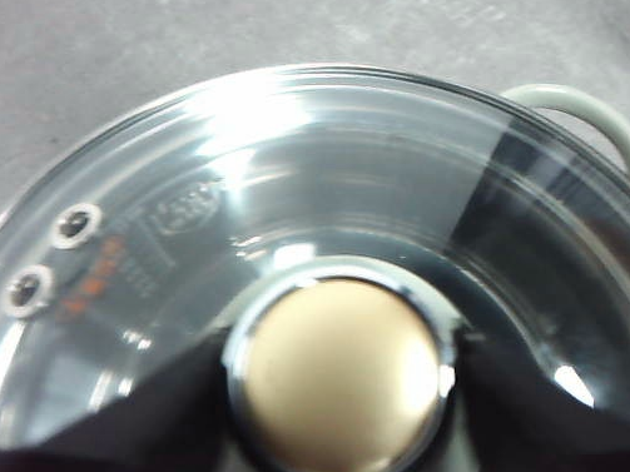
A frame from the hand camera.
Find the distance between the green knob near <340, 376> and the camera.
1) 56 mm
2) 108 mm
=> 2
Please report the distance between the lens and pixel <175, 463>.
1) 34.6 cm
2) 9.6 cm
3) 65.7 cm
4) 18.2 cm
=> 2
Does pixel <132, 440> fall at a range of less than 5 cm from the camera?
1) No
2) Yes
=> 1
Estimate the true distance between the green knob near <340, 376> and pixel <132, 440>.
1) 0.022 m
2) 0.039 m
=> 2
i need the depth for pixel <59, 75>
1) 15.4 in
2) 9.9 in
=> 1
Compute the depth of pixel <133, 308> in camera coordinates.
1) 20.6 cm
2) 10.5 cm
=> 1
